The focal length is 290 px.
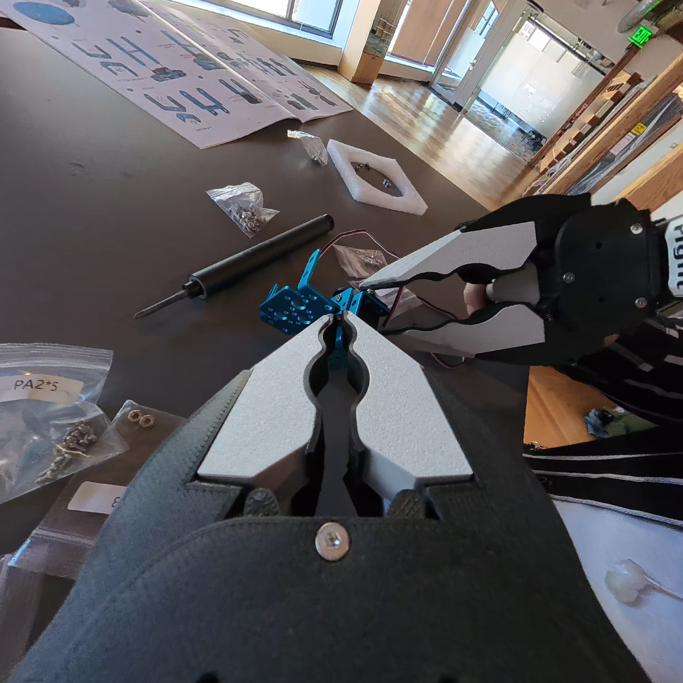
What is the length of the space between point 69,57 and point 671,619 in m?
0.600

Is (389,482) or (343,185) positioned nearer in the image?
(389,482)

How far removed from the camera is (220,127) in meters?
0.311

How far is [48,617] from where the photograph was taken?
9.4cm

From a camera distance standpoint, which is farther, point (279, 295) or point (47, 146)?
point (47, 146)

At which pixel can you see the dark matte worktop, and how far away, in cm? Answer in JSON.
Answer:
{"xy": [92, 229], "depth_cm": 18.1}

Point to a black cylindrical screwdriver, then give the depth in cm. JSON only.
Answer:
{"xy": [244, 264], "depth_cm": 20.0}

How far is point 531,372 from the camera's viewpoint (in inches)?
90.17

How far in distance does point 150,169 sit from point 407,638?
31.2 centimetres

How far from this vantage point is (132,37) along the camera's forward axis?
0.326 metres

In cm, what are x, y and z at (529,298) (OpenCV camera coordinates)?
(11.8, -2.7, 18.1)

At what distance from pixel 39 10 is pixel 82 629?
52.6cm

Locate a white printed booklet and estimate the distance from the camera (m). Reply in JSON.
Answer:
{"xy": [177, 70], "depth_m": 0.331}

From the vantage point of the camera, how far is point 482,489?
0.062 meters

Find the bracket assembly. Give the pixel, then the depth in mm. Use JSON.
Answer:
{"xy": [295, 308], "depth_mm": 153}

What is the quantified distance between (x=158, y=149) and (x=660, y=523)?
0.449 metres

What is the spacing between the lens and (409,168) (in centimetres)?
50.1

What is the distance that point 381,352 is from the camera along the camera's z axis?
0.342 feet

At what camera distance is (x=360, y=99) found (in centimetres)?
445.5

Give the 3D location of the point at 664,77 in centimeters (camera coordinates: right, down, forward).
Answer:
(314.1, -257.4, 278.8)

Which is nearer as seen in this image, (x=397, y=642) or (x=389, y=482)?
(x=397, y=642)
